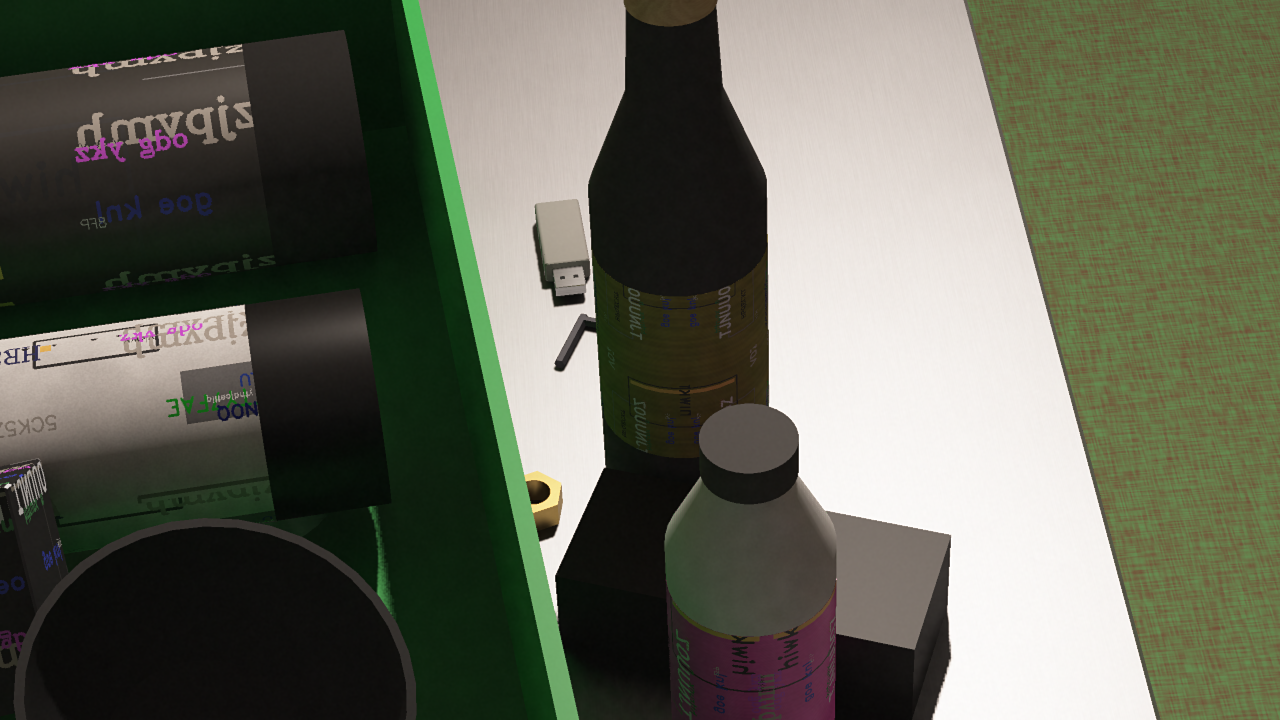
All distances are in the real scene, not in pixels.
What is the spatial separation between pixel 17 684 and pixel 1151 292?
1.384 metres

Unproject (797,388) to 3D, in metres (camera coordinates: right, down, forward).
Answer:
(0.060, 0.011, 1.084)

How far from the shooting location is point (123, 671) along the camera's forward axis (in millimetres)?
908

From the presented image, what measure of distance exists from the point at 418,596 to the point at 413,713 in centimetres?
13.4

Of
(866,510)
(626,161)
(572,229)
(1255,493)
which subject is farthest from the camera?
(1255,493)

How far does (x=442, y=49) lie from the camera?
125.2cm

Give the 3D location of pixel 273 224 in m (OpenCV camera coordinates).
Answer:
(-0.140, -0.052, 1.093)

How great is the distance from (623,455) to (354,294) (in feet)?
0.366

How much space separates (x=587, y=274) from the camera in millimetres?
1134

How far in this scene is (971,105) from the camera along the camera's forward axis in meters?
1.209

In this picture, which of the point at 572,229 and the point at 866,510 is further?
the point at 572,229

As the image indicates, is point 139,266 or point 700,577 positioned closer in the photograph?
point 700,577

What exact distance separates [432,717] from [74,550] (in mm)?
136

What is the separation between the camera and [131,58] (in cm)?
116.0

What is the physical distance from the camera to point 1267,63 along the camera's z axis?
231.2 cm

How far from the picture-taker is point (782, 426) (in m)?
0.860

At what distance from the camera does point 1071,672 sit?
3.199ft
